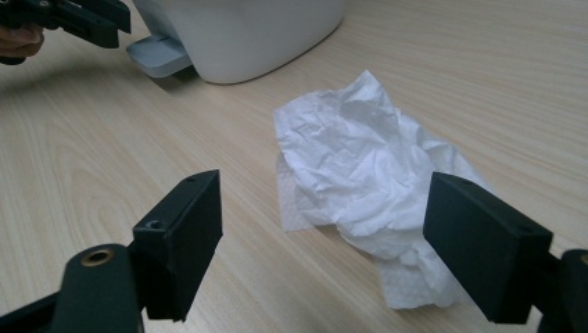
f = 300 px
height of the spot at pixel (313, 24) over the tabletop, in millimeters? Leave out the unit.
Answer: 24
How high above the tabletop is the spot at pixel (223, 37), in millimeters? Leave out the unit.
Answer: 45
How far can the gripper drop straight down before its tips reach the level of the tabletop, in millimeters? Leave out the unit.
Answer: 55
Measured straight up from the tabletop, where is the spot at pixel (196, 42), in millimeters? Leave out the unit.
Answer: 43
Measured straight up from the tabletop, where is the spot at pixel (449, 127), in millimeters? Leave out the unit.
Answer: 0
